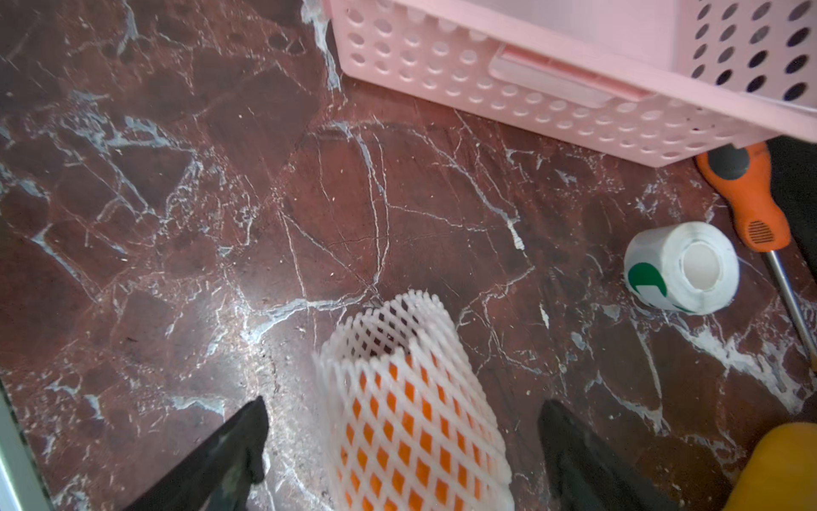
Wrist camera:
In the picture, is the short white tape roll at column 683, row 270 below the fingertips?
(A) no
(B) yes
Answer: A
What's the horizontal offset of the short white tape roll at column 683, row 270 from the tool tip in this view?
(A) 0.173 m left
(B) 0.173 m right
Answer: B
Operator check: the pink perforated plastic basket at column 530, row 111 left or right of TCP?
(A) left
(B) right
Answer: B
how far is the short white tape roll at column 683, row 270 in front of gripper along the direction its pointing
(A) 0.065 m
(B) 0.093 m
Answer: B
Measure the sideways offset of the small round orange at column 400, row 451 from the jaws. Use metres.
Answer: 0.001 m left
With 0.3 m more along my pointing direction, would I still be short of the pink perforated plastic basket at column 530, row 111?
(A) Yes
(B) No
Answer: B
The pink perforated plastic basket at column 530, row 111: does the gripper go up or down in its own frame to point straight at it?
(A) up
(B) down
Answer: A
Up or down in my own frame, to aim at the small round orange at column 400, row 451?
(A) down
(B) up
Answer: A
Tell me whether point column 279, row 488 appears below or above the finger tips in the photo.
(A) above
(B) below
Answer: B
